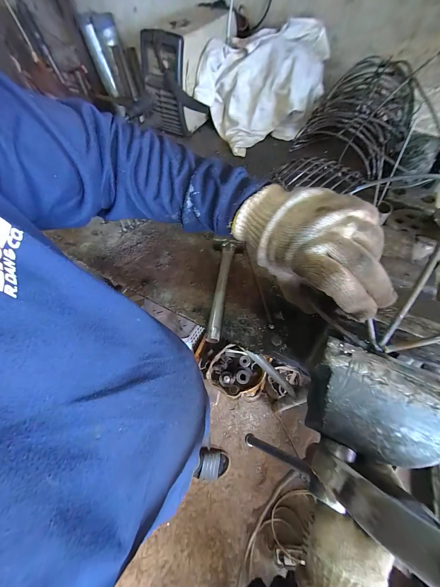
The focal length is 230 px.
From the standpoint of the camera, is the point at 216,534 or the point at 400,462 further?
the point at 216,534

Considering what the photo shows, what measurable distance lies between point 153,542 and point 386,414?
1224mm

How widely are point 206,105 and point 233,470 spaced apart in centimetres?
140.4

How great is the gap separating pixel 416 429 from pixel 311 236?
0.17 metres

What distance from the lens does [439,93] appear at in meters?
0.72

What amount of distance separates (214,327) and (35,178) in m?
0.29

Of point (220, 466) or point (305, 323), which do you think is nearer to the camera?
point (305, 323)

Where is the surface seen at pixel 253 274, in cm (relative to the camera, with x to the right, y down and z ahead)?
(7.2, -4.1, 48.5)

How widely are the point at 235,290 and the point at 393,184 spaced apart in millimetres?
476

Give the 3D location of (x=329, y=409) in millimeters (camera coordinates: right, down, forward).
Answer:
(92, 98, 193)

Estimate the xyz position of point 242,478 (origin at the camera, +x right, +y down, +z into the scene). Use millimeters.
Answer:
(98, 808, 1001)

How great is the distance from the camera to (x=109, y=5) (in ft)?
3.43

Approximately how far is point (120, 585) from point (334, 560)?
1.18 m

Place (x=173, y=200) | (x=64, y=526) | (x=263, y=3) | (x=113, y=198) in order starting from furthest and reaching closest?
1. (x=263, y=3)
2. (x=113, y=198)
3. (x=173, y=200)
4. (x=64, y=526)

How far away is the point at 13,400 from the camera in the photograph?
144 millimetres

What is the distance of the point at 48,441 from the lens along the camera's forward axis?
15.6 centimetres

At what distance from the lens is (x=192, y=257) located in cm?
51.7

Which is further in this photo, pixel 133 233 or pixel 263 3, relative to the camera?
pixel 263 3

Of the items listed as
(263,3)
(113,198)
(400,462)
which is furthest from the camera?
(263,3)

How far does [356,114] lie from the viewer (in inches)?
22.79

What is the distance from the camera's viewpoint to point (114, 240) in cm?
53.8

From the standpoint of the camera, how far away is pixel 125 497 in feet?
0.66

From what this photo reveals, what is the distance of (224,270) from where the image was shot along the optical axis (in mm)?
460
